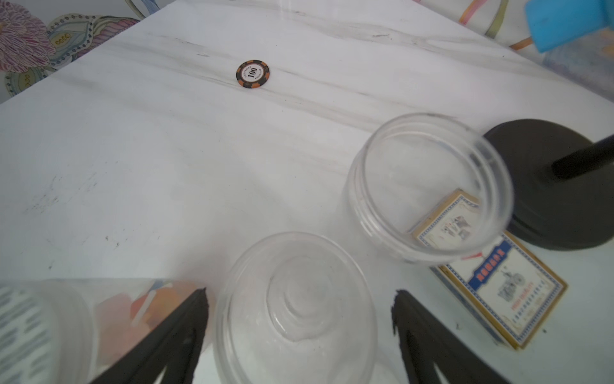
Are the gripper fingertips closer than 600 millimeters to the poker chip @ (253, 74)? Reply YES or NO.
YES.

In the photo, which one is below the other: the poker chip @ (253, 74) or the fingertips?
The fingertips.

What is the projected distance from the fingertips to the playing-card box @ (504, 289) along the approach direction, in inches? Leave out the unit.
1.6

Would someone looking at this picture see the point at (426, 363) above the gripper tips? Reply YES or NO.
NO.

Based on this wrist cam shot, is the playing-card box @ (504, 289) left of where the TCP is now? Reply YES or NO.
NO.

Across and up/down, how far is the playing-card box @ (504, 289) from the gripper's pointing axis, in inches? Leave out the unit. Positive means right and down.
(5.5, 1.5)

